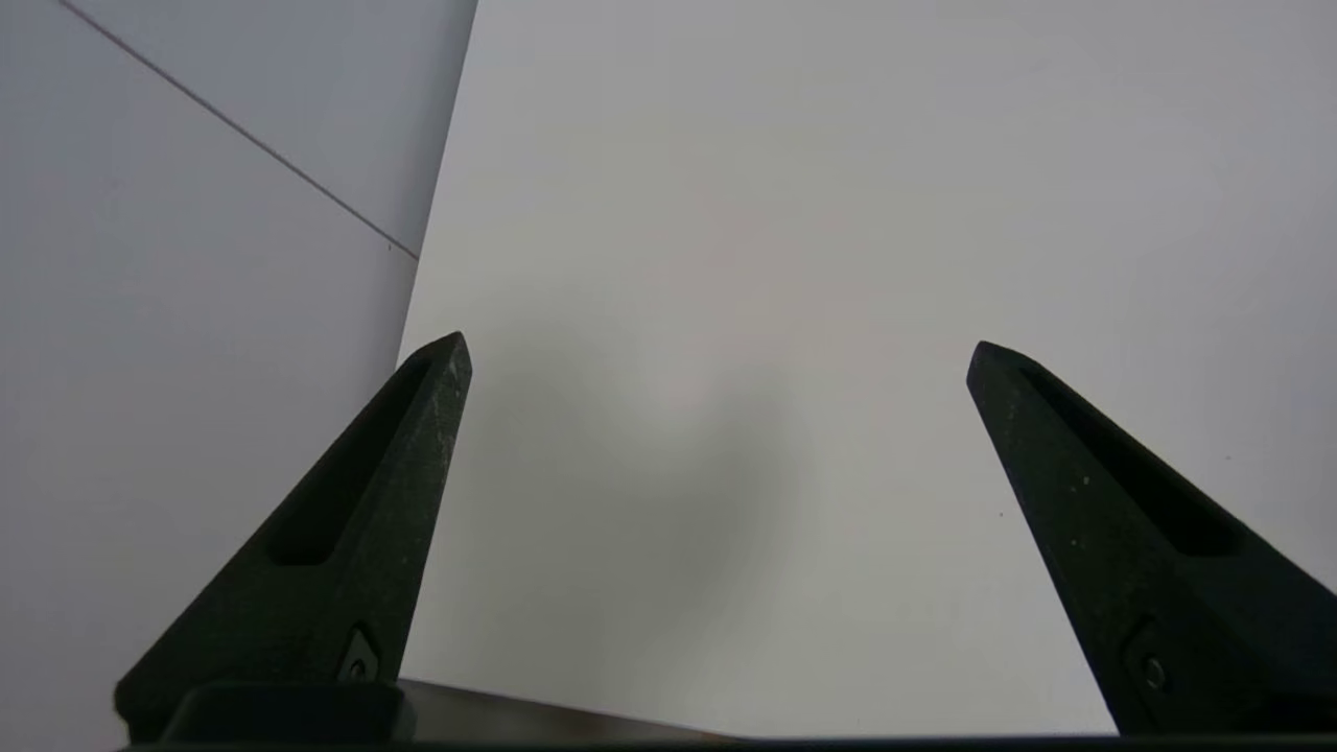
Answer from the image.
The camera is 25.2cm above the work surface.
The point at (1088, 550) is 14.9cm above the work surface.
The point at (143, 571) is 8.1cm above the work surface.
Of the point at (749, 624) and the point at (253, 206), the point at (749, 624) is lower.
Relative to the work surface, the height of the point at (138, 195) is 12.1cm.
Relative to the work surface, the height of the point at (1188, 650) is 16.3cm.
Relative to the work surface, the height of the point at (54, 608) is 10.4cm.
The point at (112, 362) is 11.1cm above the work surface.
